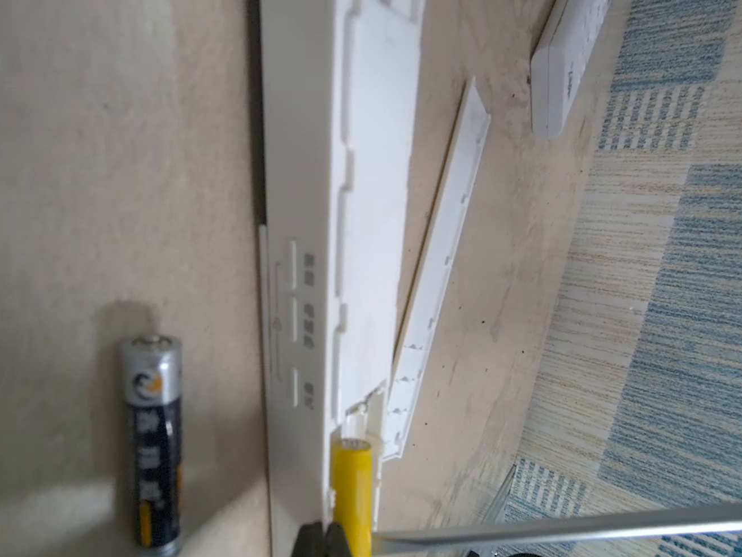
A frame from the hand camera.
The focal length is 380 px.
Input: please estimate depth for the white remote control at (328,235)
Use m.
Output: 0.070m
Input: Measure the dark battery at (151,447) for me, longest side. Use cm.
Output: 4.0cm
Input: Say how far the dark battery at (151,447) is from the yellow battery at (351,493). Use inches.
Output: 1.8in
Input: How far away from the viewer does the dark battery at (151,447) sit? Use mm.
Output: 68mm
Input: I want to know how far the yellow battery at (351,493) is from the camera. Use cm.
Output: 8.9cm
